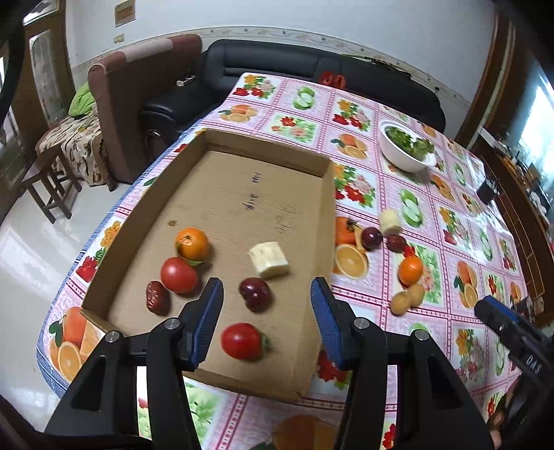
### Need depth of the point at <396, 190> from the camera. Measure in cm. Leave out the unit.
32.8

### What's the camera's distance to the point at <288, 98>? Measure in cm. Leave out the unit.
44.1

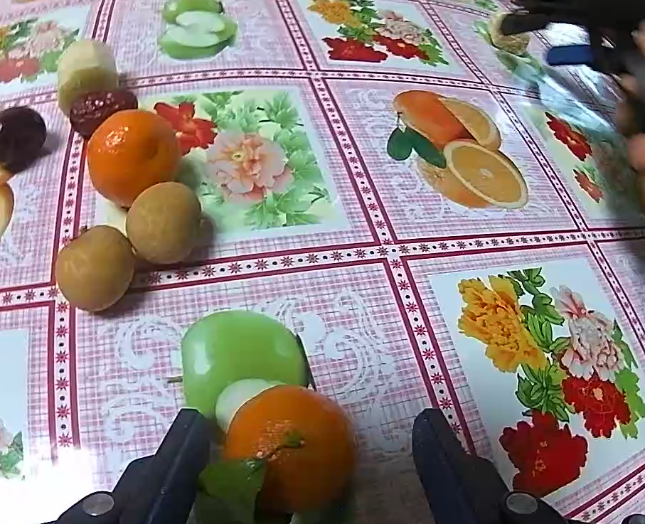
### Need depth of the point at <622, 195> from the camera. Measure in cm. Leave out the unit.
24.2

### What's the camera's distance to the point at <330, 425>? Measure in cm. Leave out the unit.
10.3

